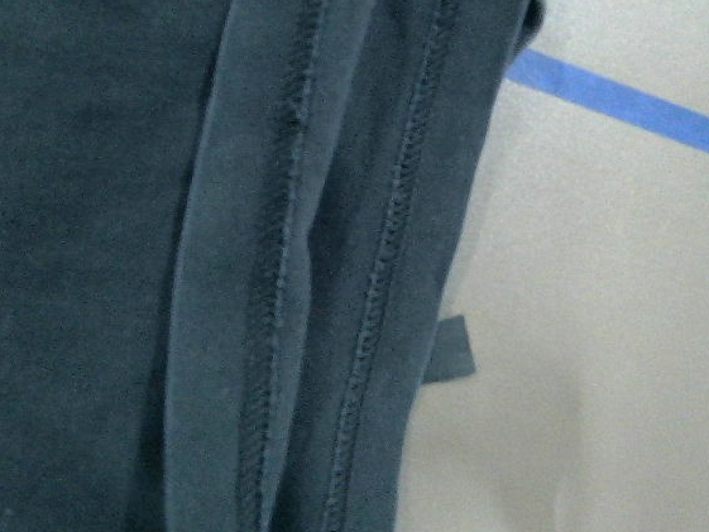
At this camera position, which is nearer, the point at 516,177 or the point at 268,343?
the point at 268,343

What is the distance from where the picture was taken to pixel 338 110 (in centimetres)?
13.8

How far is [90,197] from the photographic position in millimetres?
132

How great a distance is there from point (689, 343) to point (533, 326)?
48 mm

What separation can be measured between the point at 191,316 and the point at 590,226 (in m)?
0.109

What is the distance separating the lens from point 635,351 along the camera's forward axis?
0.164m

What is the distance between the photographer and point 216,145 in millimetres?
135

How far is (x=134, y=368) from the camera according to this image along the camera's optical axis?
13.3 cm

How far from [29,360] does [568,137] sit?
146 millimetres

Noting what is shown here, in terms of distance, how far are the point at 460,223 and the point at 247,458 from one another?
3.03 inches

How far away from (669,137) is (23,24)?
168 mm

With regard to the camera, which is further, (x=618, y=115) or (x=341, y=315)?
(x=618, y=115)

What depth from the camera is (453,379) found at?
0.509 ft

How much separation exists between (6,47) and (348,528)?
134mm

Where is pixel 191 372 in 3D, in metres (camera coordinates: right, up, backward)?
(-0.037, -0.024, -0.134)

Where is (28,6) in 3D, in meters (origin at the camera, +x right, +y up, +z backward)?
(-0.072, 0.058, -0.128)

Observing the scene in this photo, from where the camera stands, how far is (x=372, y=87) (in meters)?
0.142

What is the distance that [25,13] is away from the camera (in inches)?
5.05

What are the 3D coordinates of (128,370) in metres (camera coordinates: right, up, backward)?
(-0.051, -0.024, -0.133)

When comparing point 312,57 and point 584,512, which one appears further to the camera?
point 584,512

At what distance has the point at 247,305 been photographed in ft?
0.445
